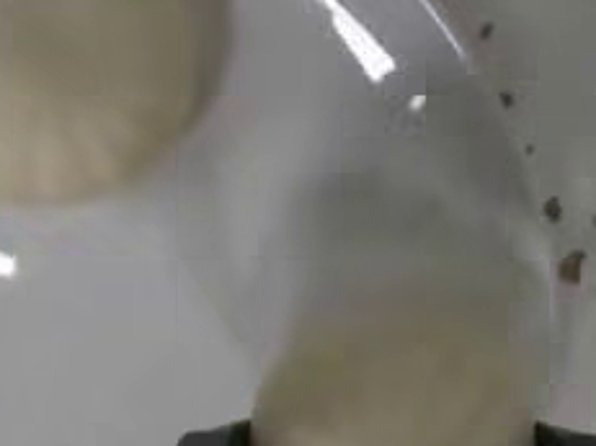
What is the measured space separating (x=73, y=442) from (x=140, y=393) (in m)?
0.027

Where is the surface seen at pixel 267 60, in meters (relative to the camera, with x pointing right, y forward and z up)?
(-0.009, 0.263, 0.050)

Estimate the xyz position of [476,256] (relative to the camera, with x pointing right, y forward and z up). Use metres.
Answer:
(0.060, 0.279, -0.011)

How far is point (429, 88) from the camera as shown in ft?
0.868

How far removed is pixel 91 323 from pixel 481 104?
0.467 feet

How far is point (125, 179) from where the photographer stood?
261mm

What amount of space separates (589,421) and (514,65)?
132 mm

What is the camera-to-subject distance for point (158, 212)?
0.270 metres

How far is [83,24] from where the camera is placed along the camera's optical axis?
9.68 inches

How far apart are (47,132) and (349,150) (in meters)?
0.091

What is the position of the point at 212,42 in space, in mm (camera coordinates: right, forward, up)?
(-25, 259, 54)

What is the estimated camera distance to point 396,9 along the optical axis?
0.840ft

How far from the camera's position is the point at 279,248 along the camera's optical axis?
0.900 ft

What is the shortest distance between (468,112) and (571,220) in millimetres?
60

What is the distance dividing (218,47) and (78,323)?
0.097 m

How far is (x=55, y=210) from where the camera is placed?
0.869 ft

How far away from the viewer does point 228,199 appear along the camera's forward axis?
271mm

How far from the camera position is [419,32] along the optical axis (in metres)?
0.258
